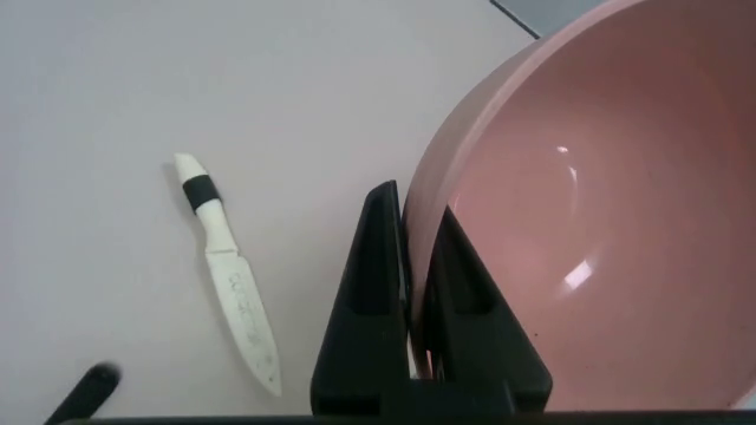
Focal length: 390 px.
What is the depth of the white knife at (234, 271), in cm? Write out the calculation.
Physical span ≈ 2.8 cm
Opposite edges: (211, 280), (249, 267)
Apparent span = √((249 − 211)² + (280 − 267)²) = 40 px
Depth = focal length × physical span ÷ apparent span = 390 × 2.8 ÷ 40 = 27.3 cm
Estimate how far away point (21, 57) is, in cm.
35.6
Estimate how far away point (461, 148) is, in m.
0.084
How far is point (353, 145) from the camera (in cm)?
41.0
